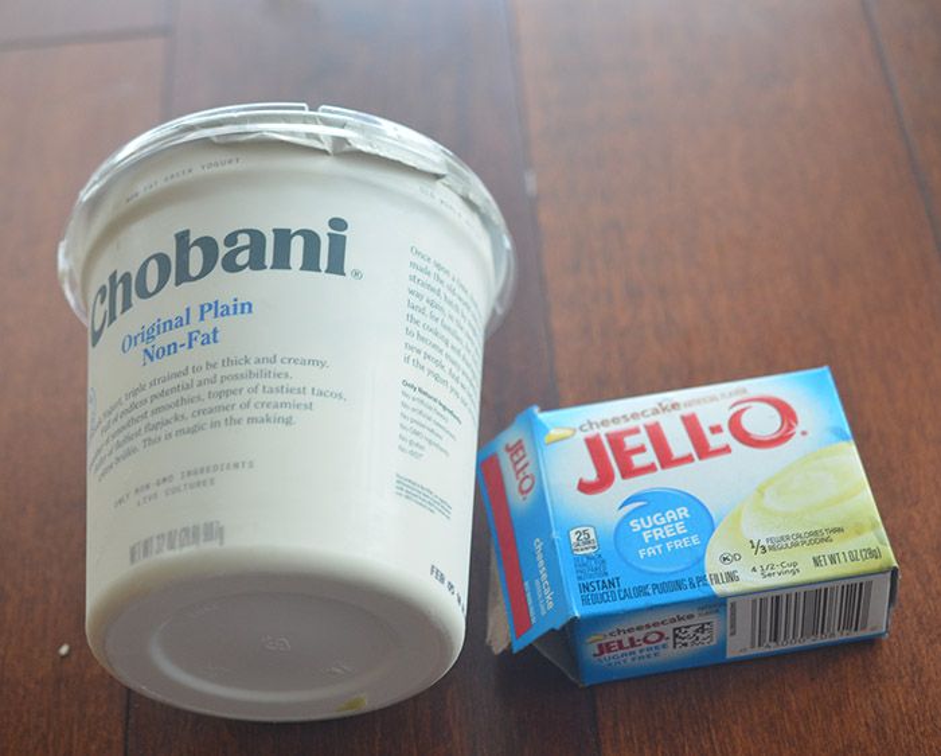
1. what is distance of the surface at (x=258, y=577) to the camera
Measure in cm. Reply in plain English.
The estimated depth of the surface at (x=258, y=577) from the camera is 41.7 centimeters.
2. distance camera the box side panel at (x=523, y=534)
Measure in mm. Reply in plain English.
The box side panel at (x=523, y=534) sits 486 millimeters from the camera.
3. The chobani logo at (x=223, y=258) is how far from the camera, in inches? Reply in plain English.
Along the camera's viewing axis, the chobani logo at (x=223, y=258) is 17.3 inches out.
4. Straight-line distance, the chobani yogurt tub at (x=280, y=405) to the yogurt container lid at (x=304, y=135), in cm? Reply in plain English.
The vector from the chobani yogurt tub at (x=280, y=405) to the yogurt container lid at (x=304, y=135) has a length of 7.3 centimeters.
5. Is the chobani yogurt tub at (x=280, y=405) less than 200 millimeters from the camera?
nope
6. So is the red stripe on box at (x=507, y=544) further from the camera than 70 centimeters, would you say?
nope
